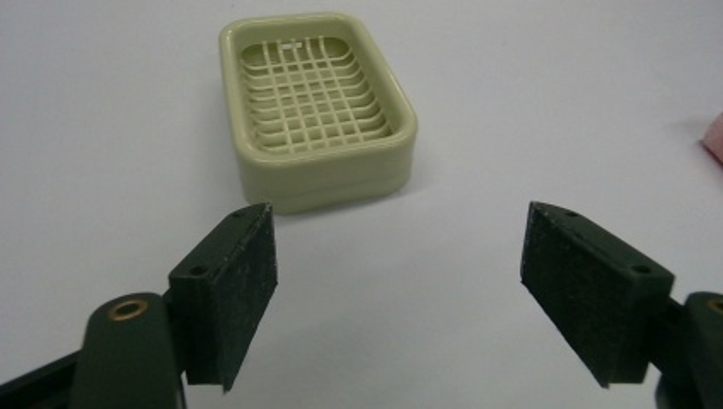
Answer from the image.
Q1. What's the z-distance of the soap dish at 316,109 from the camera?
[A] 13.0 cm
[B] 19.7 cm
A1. B

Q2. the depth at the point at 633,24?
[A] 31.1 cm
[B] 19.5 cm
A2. A

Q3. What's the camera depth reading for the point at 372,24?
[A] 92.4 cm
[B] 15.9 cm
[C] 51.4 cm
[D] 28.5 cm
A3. D

